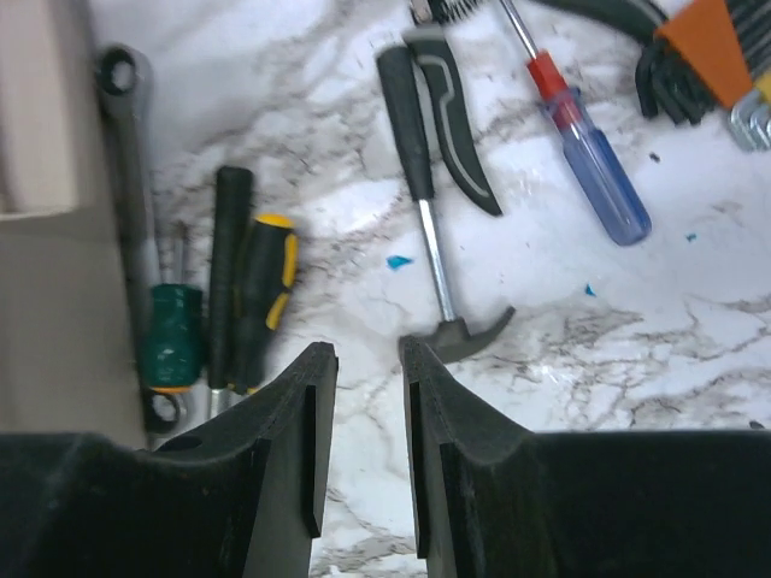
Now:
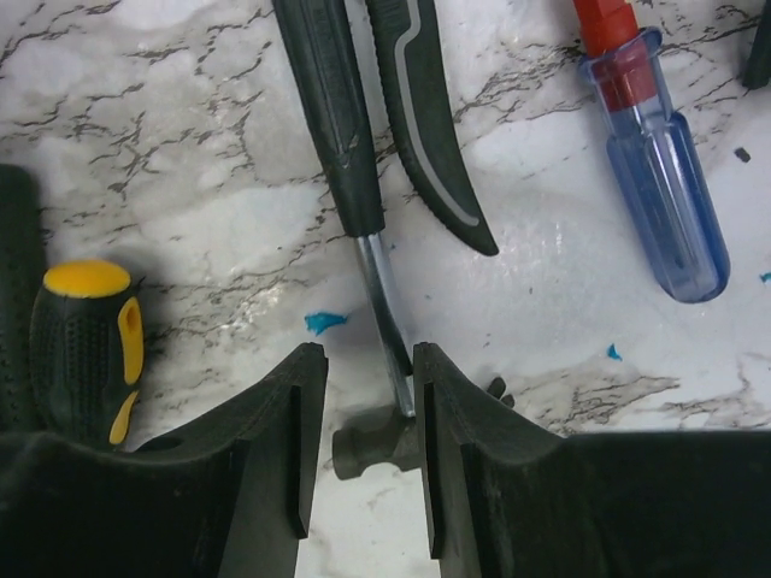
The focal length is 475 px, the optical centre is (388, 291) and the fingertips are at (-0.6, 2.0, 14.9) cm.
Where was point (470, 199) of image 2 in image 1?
[483, 181]
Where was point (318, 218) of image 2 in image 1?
[399, 198]
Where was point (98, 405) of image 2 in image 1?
[268, 291]
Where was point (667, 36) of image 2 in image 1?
[594, 94]
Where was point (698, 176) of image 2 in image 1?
[616, 163]
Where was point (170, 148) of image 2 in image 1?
[323, 161]
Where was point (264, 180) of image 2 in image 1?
[370, 177]
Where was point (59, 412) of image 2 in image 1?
[248, 292]
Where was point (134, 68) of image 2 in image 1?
[311, 121]
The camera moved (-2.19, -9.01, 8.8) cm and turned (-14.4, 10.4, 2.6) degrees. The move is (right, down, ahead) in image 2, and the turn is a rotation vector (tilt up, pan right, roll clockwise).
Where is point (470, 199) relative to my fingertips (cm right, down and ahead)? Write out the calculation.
Match in image 1: (483, 181)
Lens distortion: small
Corrected for the turn = (483, 181) rotated by (14.4, -10.4, -2.6) degrees = (392, 45)
Disparity in y = 45 - 199 = -154 px
Pixels from centre = 45 - 291 = -246 px
Depth = (focal length * move down - pixels from centre * move ahead) / disparity = (475 * (-9.01) - (-246) * 8.8) / (-154) = (-4279.75 - (-2164.8)) / (-154) = -2114.95 / (-154) = 13.7 cm
Right of the camera = (x - centre x) * depth / focal length = (470 - 388) * 13.7 / 475 = 2.4 cm
Down from the camera = (y - centre y) * depth / focal length = (199 - 291) * 13.7 / 475 = -2.7 cm
From the fingertips = (right, down, depth) - fingertips = (2.4, -2.7, 13.7) - (-0.6, 2.0, 14.9) = (3.0, -4.7, -1.2) cm
Between the fingers? no
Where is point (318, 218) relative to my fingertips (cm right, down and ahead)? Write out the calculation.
Match in image 1: (399, 198)
Lens distortion: small
Corrected for the turn = (399, 198) rotated by (14.4, -10.4, -2.6) degrees = (301, 64)
Disparity in y = 64 - 218 = -154 px
Pixels from centre = 64 - 291 = -227 px
Depth = (focal length * move down - pixels from centre * move ahead) / disparity = (475 * (-9.01) - (-227) * 8.8) / (-154) = (-4279.75 - (-1997.6)) / (-154) = -2282.15 / (-154) = 14.8 cm
Right of the camera = (x - centre x) * depth / focal length = (318 - 388) * 14.8 / 475 = -2.2 cm
Down from the camera = (y - centre y) * depth / focal length = (218 - 291) * 14.8 / 475 = -2.3 cm
From the fingertips = (right, down, depth) - fingertips = (-2.2, -2.3, 14.8) - (-0.6, 2.0, 14.9) = (-1.6, -4.3, -0.1) cm
Between the fingers? no
